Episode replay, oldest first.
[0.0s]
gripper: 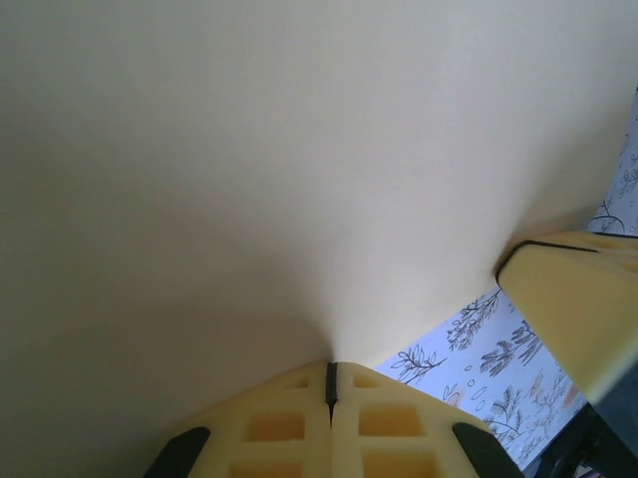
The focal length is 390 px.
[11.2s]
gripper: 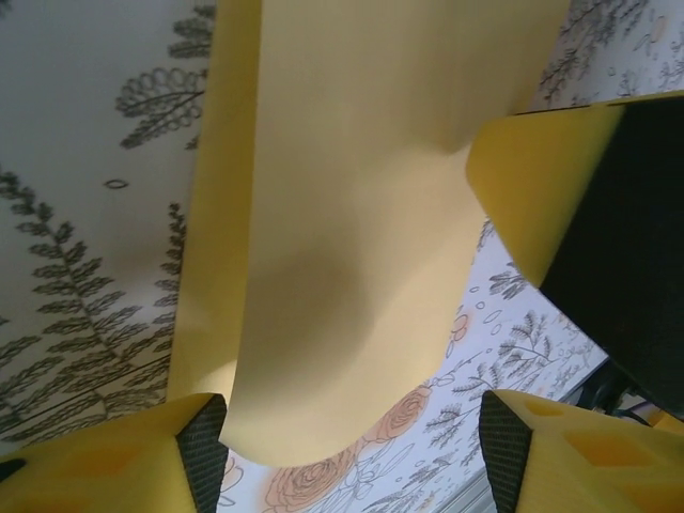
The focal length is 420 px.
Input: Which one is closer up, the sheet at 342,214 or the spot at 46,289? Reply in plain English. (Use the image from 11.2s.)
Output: Looks like the spot at 46,289.
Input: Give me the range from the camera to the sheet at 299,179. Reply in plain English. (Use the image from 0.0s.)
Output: Its depth is about 0.069 m.
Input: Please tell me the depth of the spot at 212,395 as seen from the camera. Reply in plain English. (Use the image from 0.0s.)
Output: Roughly 0.076 m.
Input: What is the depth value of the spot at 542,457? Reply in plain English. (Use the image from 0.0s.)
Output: Maybe 0.312 m.
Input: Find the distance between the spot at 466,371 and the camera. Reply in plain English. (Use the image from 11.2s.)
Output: Around 0.184 m.
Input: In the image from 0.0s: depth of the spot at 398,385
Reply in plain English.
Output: That's 0.077 m.
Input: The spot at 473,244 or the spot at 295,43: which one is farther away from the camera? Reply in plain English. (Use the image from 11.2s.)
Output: I think the spot at 473,244.
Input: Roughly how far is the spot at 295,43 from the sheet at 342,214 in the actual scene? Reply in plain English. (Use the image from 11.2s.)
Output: 0.038 m or so.
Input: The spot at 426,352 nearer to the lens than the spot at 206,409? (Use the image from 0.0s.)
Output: No.
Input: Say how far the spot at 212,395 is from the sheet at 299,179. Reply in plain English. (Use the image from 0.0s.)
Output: The distance is about 0.045 m.
